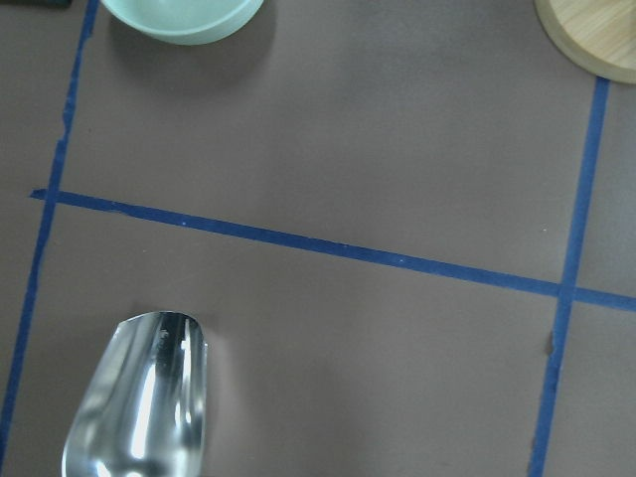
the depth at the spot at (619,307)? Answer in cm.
32.7 cm.

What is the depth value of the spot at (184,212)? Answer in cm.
36.1 cm.

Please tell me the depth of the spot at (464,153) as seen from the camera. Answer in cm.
34.2 cm.

